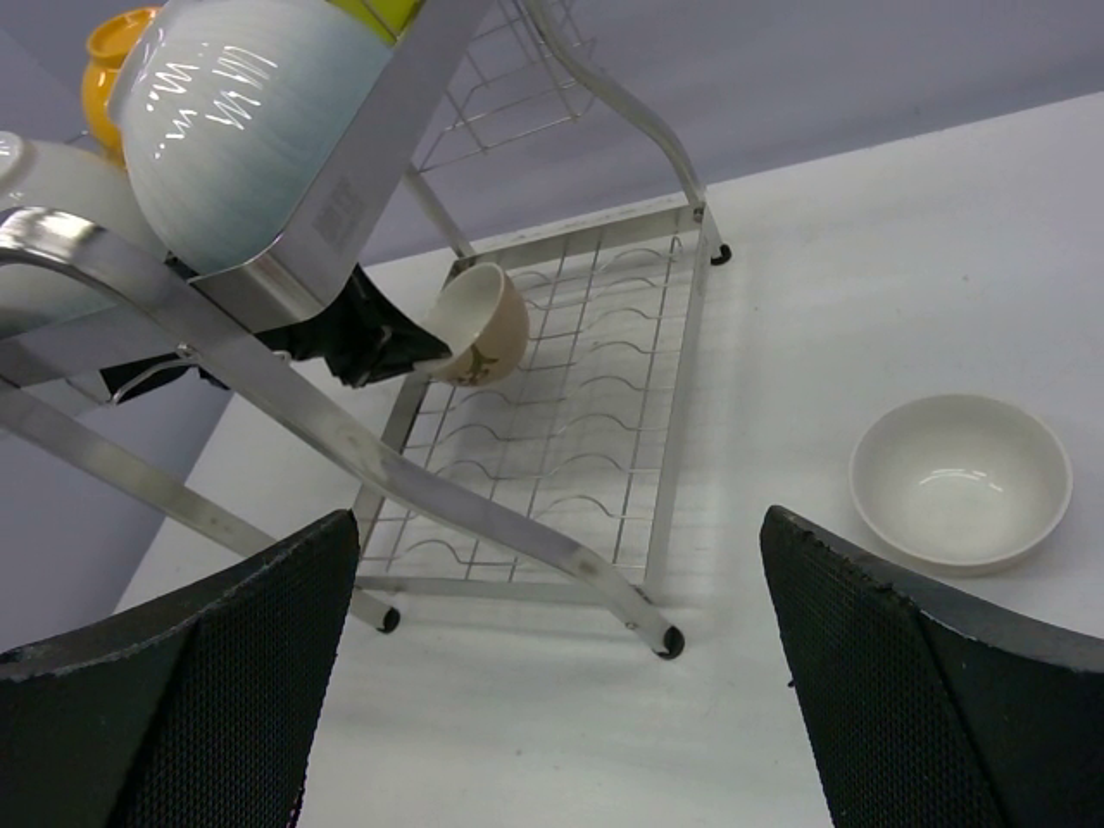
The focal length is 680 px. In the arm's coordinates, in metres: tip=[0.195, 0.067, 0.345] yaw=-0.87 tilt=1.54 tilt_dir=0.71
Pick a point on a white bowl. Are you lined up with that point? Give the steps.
White bowl: pixel (961, 478)
Spot straight below the gripper: (826, 776)
Offset right in the image ~ 0.126 m
Offset up in the image ~ 0.166 m
Image right, in the arm's axes = (cos(yaw), sin(yaw)) = (cos(-0.87), sin(-0.87)) = (0.645, -0.764)
Image up, in the arm's axes = (-sin(yaw), cos(yaw)) = (0.764, 0.645)
Move = offset right * image right + offset up * image up = 0.126 * (0.645, -0.764) + 0.166 * (0.764, 0.645) = (0.208, 0.011) m
New position = tip + move = (0.195, 0.067) + (0.208, 0.011) = (0.403, 0.078) m
Distance to move = sqrt(0.208**2 + 0.011**2) = 0.208 m
Lined up (within 0.02 m)? 0.208 >= 0.02, so no
